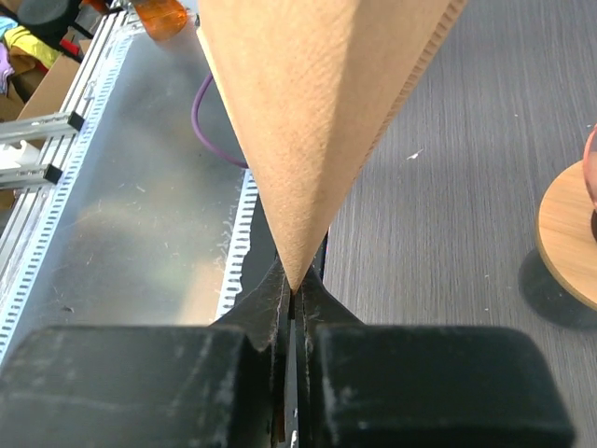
**6 centimeters: is point x=388, y=346 farther than that from the camera?
[A] No
[B] Yes**
A

**Give me the depth of point x=358, y=275.
[A] 41.4 centimeters
[B] 10.3 centimeters
[C] 20.6 centimeters**
A

**For my depth test, please say which of point x=487, y=35 and point x=323, y=305 is the farther object.
[A] point x=487, y=35
[B] point x=323, y=305**
A

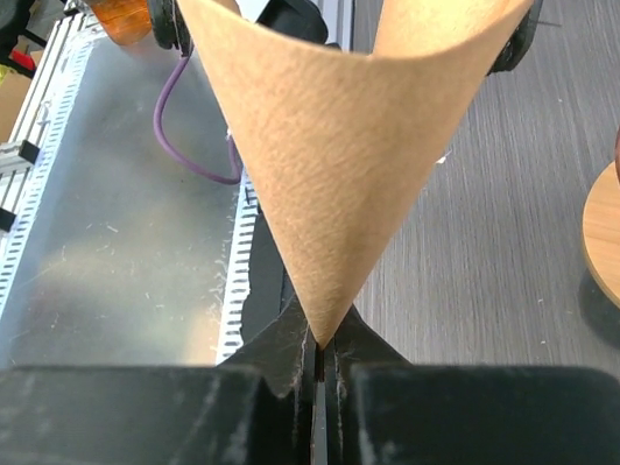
**40 centimeters: is point x=65, y=275 farther than that from the camera?
[A] Yes
[B] No**
A

**Give me the depth of point x=583, y=41.
[A] 20.5 centimeters
[B] 44.8 centimeters**
B

**For my depth test, please say which of point x=515, y=273 and point x=34, y=217 is the farther object.
[A] point x=515, y=273
[B] point x=34, y=217**
B

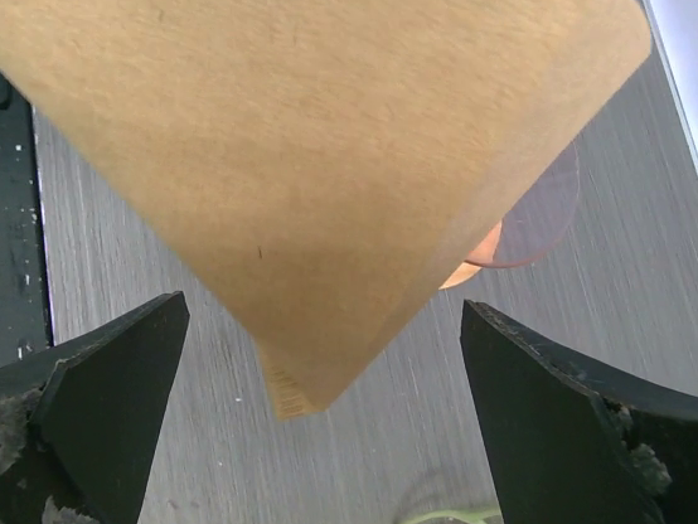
**100 centimeters: is point x=633, y=87 farther than that from the camera?
[A] No
[B] Yes**
A

**Give me the depth of point x=524, y=411.
[A] 10.3 centimeters
[B] 5.5 centimeters**
A

**For my depth test, please say which of point x=398, y=433 and point x=68, y=499 is the farther object.
[A] point x=398, y=433
[B] point x=68, y=499**
A

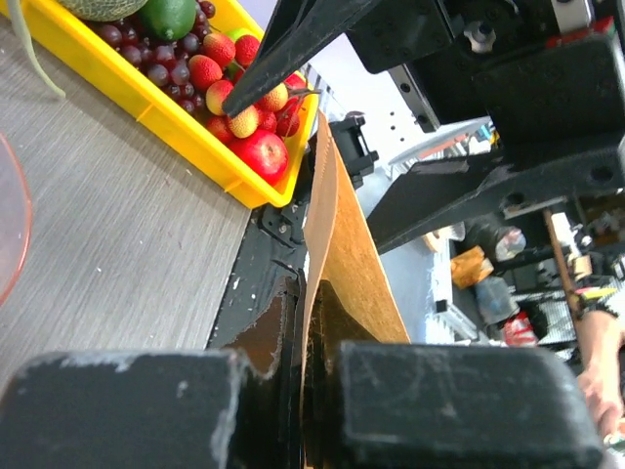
**120 centimeters: is point x=247, y=231 farther than that from the camera?
[A] No
[B] Yes**
A

**Give me the depth of point x=573, y=247.
[A] 272.5 centimeters
[B] 473.3 centimeters**
A

**For my depth test, please say which of point x=10, y=105 and point x=209, y=269 is the farther object.
[A] point x=10, y=105
[B] point x=209, y=269**
B

